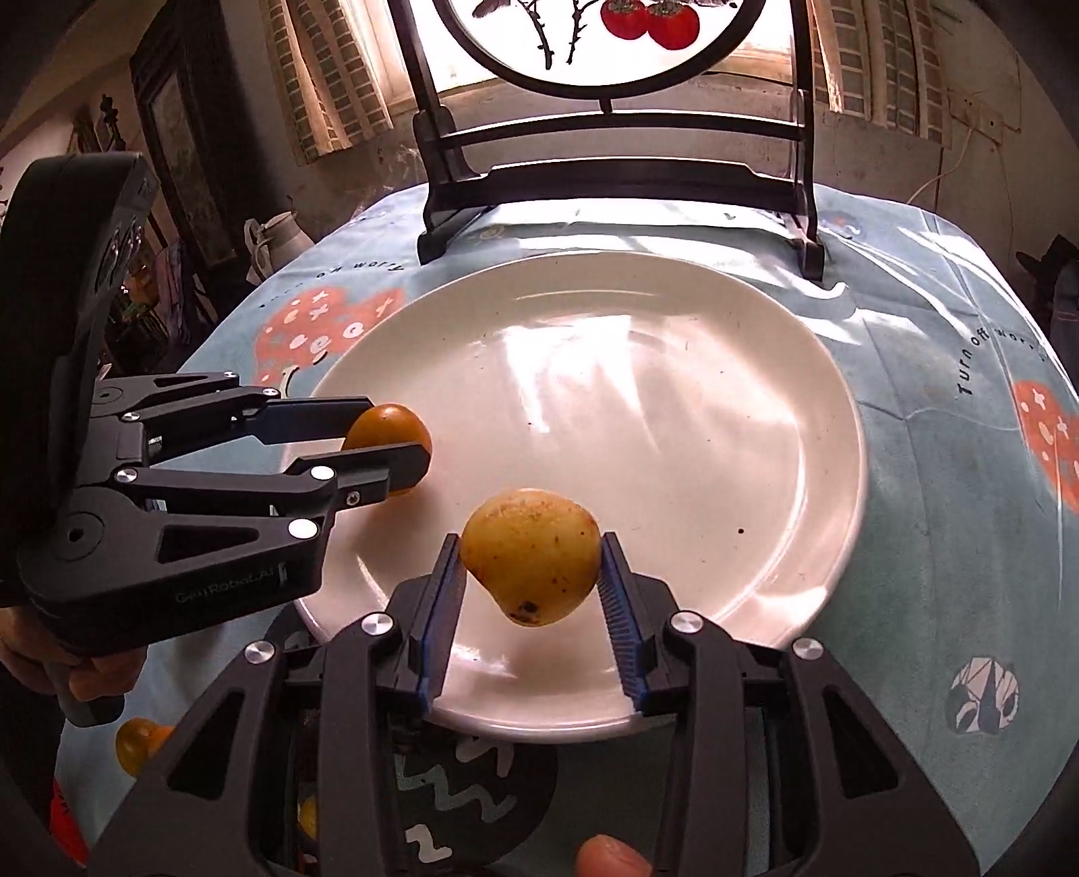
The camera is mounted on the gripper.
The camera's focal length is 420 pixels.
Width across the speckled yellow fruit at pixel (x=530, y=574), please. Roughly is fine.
Looks like 34 millimetres.
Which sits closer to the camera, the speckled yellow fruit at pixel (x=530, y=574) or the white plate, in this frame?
Going with the speckled yellow fruit.
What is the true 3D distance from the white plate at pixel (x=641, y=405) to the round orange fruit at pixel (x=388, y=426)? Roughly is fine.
Somewhere around 112 millimetres.
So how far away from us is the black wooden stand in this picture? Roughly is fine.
About 315 millimetres from the camera.
